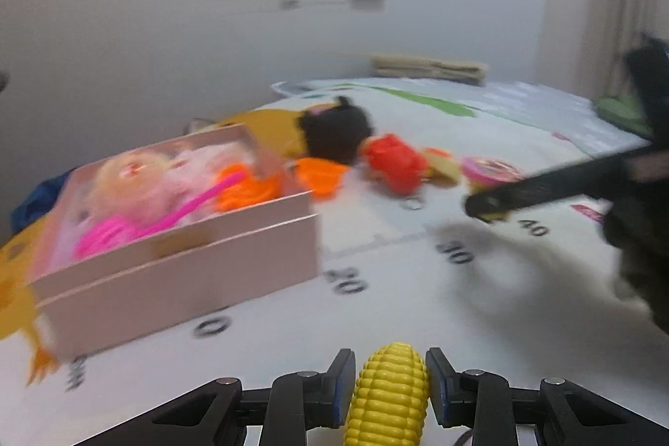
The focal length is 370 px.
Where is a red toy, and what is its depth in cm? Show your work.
Position in the image: (393, 160)
Edge pixels: (379, 176), (410, 146)
Apparent size = √((410 − 379)² + (176 − 146)²) = 43 px
Actual size ≈ 4.5 cm
Depth = focal length × actual size / apparent size = 370 × 4.5 / 43 = 38.7 cm
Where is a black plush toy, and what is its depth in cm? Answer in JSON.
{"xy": [336, 131], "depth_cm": 38.6}
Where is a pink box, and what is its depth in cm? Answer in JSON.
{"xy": [140, 288], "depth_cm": 18.2}
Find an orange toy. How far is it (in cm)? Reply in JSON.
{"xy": [252, 191], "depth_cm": 27.4}
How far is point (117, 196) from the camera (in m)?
0.235
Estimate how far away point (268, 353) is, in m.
0.205
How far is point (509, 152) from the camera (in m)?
0.491
